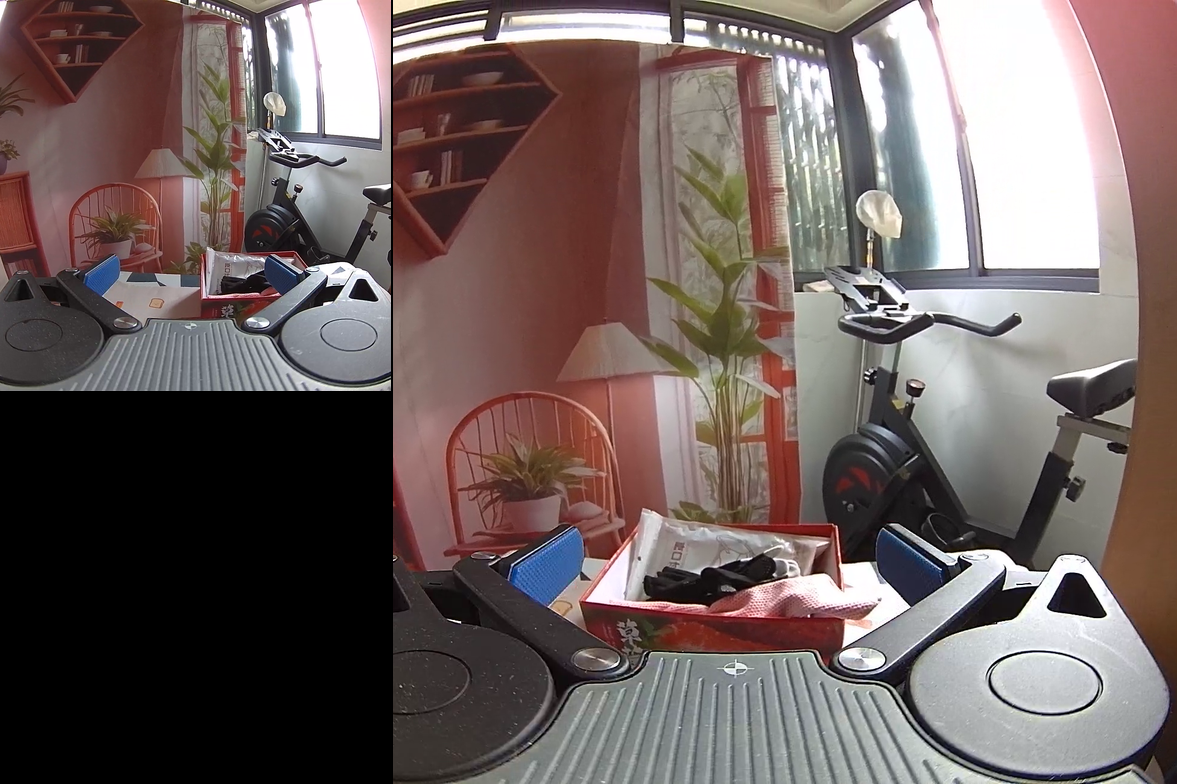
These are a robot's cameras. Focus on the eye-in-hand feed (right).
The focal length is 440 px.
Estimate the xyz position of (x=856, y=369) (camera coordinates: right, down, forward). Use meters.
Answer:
(0.275, -0.088, 1.720)

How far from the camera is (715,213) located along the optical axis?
41.00 inches

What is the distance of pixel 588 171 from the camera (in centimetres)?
86.9

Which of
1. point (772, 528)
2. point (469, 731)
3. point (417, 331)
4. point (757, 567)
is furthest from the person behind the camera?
point (417, 331)

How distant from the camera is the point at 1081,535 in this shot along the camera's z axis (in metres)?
0.979

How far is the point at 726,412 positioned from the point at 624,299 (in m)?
0.376

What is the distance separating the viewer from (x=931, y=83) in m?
1.421

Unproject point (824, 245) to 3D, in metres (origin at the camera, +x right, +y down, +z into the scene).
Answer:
(0.180, -0.630, 1.878)

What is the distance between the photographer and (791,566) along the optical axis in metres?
0.565

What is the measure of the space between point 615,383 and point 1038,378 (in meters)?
1.104

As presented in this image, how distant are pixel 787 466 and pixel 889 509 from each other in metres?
0.348

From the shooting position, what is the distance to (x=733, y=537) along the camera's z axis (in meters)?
0.637

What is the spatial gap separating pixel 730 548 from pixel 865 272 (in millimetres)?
1032

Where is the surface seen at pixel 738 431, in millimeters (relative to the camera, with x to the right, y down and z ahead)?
(-118, 101, 1146)

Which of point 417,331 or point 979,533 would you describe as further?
point 979,533

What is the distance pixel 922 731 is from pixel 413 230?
3.633 feet

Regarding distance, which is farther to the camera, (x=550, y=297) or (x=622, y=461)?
(x=622, y=461)

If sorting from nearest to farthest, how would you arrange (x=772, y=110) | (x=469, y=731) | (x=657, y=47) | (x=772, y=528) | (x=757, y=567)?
(x=469, y=731) → (x=757, y=567) → (x=772, y=528) → (x=657, y=47) → (x=772, y=110)

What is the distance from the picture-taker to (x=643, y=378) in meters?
1.007

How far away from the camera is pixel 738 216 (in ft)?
3.518

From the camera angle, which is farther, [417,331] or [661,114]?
[661,114]

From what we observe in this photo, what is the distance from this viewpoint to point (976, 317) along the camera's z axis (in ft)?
4.248

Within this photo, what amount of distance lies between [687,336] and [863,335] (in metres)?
0.414
